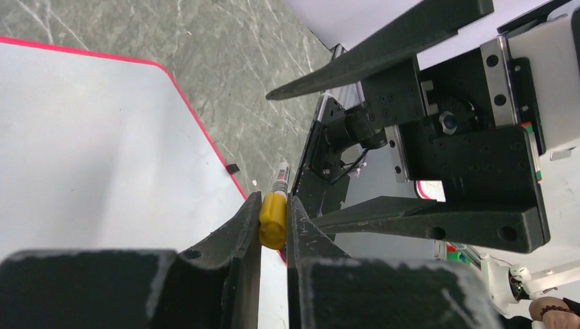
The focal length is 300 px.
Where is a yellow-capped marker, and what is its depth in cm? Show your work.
Pixel: (272, 212)
Opposite edges: (262, 204), (286, 206)
Apparent size = sqrt((286 - 262)**2 + (206 - 204)**2) = 24 px
True size ~ 1.0 cm
Depth = focal length * true size / apparent size = 300 * 1.0 / 24 = 12.5 cm
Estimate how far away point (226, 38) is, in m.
0.526
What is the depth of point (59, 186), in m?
0.209
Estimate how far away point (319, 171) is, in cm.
57.7
